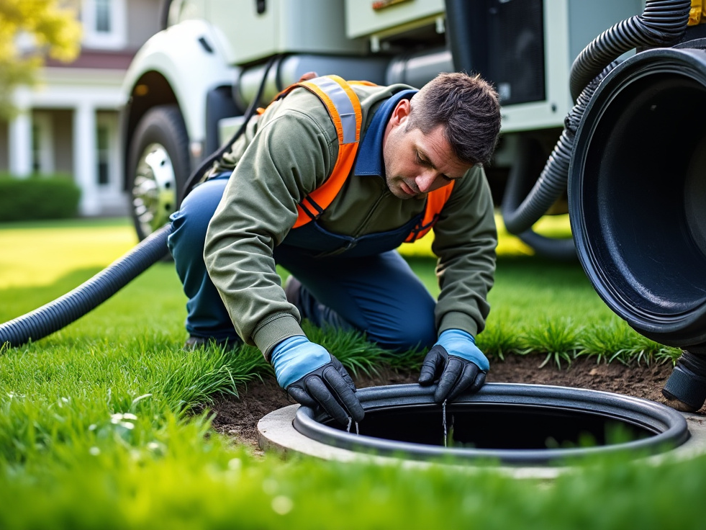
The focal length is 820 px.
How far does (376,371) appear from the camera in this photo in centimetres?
294

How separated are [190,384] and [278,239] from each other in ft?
1.67

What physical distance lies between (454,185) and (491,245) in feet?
0.92

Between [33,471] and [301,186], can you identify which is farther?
[301,186]

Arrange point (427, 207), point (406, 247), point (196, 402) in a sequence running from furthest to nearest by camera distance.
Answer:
point (406, 247)
point (427, 207)
point (196, 402)

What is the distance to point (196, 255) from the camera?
9.22 feet

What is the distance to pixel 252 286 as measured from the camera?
2330mm

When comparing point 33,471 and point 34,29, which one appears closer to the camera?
point 33,471

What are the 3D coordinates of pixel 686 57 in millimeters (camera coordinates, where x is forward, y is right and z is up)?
(1908, 766, 475)

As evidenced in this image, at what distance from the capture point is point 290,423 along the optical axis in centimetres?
217

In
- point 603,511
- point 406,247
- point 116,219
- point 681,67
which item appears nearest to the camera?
point 603,511

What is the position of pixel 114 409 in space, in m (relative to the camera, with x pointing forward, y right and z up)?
(2.05, -0.60, -0.37)

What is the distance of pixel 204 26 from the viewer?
5648mm

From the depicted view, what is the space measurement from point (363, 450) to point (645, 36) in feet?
4.52

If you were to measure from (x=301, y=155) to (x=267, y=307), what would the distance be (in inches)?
18.5

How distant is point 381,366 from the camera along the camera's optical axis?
3.01m

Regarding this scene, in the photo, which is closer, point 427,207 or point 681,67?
point 681,67

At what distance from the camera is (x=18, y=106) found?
18.9 m

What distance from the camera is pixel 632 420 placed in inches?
91.1

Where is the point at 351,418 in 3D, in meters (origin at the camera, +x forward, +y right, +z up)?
(2.28, 0.00, -0.42)

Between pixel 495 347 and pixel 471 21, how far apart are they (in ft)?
5.41

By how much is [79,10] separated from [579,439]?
67.5ft

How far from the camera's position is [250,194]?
7.90 ft
